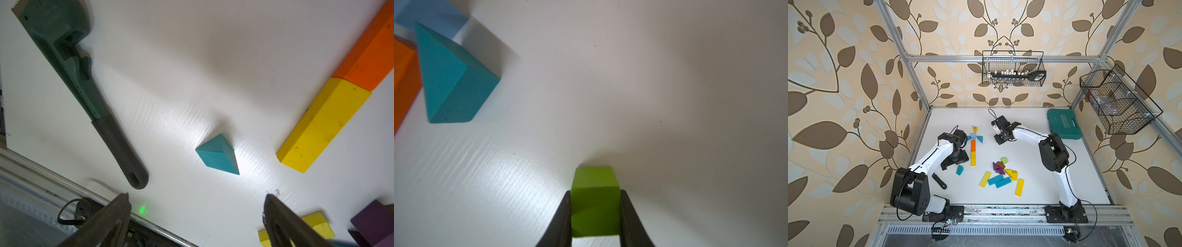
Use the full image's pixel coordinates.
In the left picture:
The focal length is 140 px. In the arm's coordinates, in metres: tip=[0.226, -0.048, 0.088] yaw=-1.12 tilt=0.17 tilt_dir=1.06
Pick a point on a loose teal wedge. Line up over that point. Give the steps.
Loose teal wedge: pixel (217, 155)
Where the gripper would land: (202, 148)
Error right in the image ≈ 0.016 m
Error up in the image ≈ 0.004 m
Image right, in the arm's axes = (cos(yaw), sin(yaw)) = (cos(-1.12), sin(-1.12)) = (0.436, -0.900)
Image up, in the arm's axes = (-sin(yaw), cos(yaw)) = (0.900, 0.436)
Move = error right × image right + error up × image up = 0.016 × (0.436, -0.900) + 0.004 × (0.900, 0.436) = (0.011, -0.013) m
New position = tip + move = (0.226, -0.048) + (0.011, -0.013) = (0.237, -0.061) m
Distance to move = √(0.011² + (-0.013)²) = 0.017 m
Lined up before moving (within 0.02 m)? 0.017 < 0.02, so yes
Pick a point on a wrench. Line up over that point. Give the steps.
Wrench: pixel (85, 85)
Where the gripper would land: (202, 148)
Error right in the image ≈ -0.131 m
Error up in the image ≈ 0.067 m
Image right, in the arm's axes = (cos(yaw), sin(yaw)) = (cos(-1.12), sin(-1.12)) = (0.436, -0.900)
Image up, in the arm's axes = (-sin(yaw), cos(yaw)) = (0.900, 0.436)
Move = error right × image right + error up × image up = -0.131 × (0.436, -0.900) + 0.067 × (0.900, 0.436) = (0.003, 0.147) m
New position = tip + move = (0.226, -0.048) + (0.003, 0.147) = (0.229, 0.099) m
Distance to move = √(0.003² + 0.147²) = 0.147 m
Lined up before moving (within 0.02 m)? 0.147 ≥ 0.02, so no
